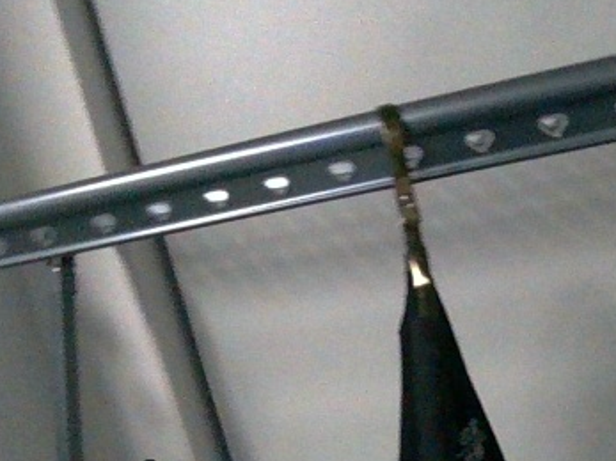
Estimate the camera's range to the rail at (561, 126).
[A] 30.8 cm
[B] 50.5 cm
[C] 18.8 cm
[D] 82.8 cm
[B]
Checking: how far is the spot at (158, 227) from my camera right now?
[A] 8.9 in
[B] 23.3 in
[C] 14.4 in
[B]
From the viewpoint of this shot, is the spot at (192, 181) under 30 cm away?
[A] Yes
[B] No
[B]
